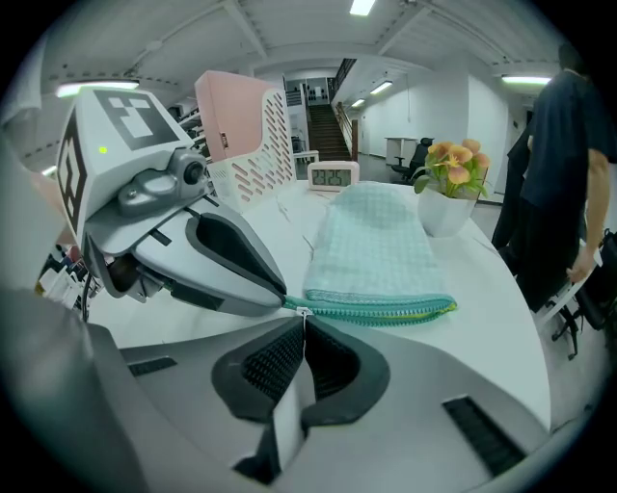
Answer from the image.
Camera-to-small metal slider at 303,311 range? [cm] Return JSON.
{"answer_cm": 12}
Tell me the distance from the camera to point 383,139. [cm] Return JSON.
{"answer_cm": 343}
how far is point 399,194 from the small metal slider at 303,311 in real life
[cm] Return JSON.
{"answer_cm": 19}
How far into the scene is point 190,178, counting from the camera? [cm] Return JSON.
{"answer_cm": 8}
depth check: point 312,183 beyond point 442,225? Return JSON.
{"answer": true}
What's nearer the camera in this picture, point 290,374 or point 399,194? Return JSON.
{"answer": "point 290,374"}
